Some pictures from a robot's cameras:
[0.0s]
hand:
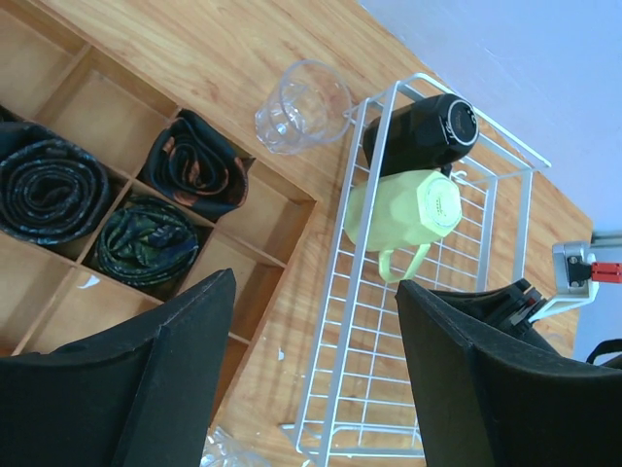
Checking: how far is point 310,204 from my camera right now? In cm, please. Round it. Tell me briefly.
42 centimetres or so.
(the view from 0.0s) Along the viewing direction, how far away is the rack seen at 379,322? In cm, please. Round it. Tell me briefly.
Maybe 51 centimetres.
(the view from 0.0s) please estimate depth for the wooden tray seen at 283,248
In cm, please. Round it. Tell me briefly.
Somewhere near 42 centimetres.
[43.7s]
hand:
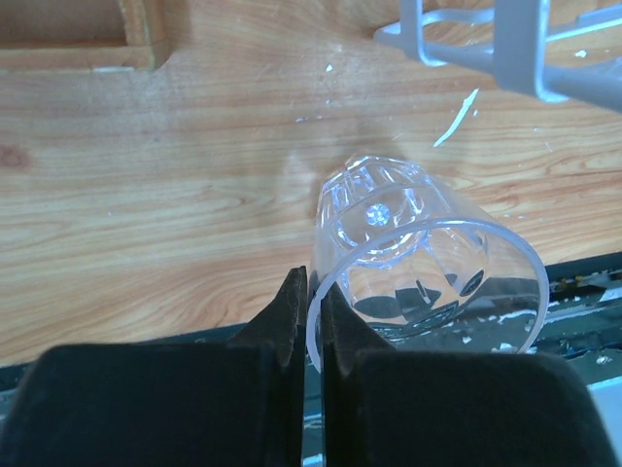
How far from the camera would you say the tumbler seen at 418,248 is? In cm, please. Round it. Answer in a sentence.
I'd estimate 19 centimetres.
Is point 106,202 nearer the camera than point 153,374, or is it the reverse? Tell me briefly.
Should be point 153,374.
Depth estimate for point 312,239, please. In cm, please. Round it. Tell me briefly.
Somewhere near 21 centimetres.
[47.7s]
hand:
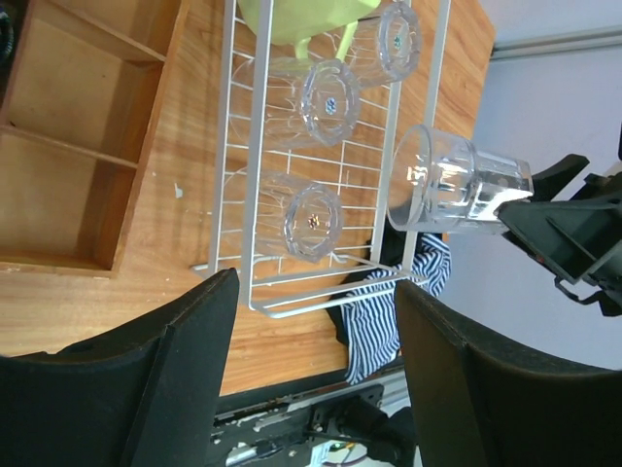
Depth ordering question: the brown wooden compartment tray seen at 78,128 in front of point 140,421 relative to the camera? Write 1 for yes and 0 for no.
0
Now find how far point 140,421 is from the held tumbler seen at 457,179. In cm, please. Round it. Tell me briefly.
Straight line: 25 centimetres.
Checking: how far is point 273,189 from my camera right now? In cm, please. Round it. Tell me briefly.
32 centimetres, roughly.
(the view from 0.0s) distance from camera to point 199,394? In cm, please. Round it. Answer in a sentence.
I'd say 11 centimetres.
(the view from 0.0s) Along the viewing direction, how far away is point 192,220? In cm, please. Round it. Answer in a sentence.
It's about 36 centimetres away.
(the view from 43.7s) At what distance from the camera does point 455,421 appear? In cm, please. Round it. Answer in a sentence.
That's 3 centimetres.
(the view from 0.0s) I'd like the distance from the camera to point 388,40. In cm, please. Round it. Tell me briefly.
Looks like 55 centimetres.
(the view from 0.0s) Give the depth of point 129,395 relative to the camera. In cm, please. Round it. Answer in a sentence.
I'd estimate 7 centimetres.
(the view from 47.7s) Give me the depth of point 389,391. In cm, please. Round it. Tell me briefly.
75 centimetres.
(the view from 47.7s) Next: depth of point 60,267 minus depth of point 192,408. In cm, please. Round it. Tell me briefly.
Just about 16 centimetres.
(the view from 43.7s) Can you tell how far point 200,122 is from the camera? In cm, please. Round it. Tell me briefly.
About 17 centimetres.
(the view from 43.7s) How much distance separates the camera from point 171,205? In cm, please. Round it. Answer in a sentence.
Point 171,205 sits about 19 centimetres away.
